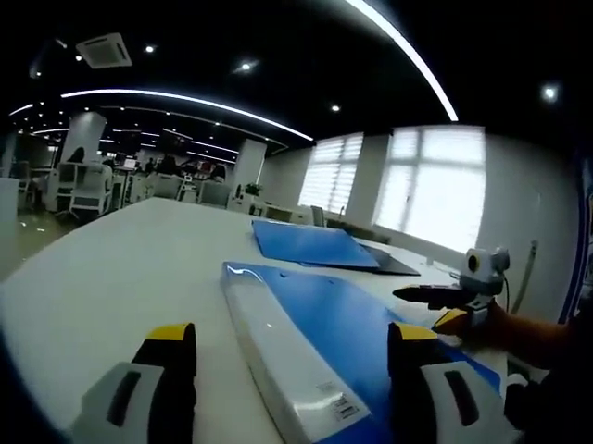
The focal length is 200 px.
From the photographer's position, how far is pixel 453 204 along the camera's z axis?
1846 mm

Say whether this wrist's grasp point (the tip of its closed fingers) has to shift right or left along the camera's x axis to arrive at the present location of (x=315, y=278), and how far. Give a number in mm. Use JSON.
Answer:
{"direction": "right", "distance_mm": 33}

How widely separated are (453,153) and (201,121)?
19.381 ft

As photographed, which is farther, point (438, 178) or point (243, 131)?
point (243, 131)

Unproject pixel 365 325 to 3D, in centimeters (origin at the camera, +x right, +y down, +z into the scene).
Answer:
(7.7, 9.8, 18.5)

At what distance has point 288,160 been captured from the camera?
5686 millimetres

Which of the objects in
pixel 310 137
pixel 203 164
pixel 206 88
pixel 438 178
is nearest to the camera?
pixel 438 178

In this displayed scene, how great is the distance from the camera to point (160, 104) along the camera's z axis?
320.1 cm

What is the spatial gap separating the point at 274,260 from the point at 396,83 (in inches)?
114.95

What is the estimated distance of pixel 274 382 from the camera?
8.2cm

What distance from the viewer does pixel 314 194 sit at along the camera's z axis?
4.45 m

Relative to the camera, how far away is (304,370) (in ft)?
0.31

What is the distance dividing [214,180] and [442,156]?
10.854 ft

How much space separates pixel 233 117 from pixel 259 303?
17.420 feet

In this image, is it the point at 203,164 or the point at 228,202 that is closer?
the point at 228,202

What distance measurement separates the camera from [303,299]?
0.21m

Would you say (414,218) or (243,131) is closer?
(414,218)

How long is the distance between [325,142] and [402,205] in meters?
2.65

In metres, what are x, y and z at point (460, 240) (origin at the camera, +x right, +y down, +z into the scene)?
(2.019, 0.072, 1.726)

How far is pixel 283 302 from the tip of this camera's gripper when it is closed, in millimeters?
63

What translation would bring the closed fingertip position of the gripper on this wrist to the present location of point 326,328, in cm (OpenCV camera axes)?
(3.2, 3.6, 3.8)

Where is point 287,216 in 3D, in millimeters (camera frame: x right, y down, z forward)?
(-127, -334, 3802)

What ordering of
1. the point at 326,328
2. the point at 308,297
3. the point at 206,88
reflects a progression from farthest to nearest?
the point at 206,88 > the point at 308,297 > the point at 326,328

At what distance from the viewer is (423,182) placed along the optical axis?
2242 mm

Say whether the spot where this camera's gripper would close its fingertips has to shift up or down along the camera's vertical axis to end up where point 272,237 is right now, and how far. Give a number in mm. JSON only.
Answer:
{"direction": "up", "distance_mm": 42}

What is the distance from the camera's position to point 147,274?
0.582 feet

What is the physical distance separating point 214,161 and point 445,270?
617.7 cm
